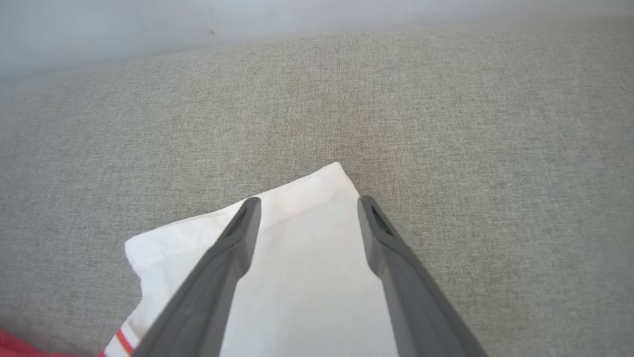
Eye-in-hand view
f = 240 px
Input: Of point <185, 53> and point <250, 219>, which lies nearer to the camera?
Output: point <250, 219>
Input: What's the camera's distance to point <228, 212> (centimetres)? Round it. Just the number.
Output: 14
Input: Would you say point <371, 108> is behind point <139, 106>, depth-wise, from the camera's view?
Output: Nope.
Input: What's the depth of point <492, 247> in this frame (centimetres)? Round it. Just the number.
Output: 11
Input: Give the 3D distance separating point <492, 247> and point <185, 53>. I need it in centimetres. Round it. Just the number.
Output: 25
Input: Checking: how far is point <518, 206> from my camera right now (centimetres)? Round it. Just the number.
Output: 12
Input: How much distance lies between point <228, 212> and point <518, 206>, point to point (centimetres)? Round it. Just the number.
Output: 15
